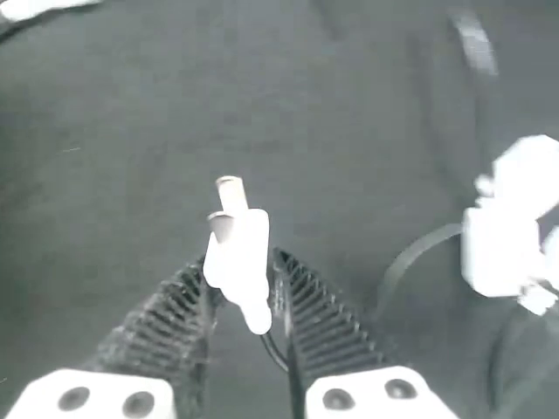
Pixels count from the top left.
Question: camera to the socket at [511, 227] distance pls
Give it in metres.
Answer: ~0.244 metres

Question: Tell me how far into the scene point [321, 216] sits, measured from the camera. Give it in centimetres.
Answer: ~24.3 centimetres

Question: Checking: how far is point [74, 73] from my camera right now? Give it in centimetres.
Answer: ~21.7 centimetres

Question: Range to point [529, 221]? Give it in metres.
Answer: ~0.252 metres

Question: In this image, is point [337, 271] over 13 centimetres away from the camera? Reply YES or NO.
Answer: YES

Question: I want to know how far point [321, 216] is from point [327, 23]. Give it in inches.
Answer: ~4.5 inches

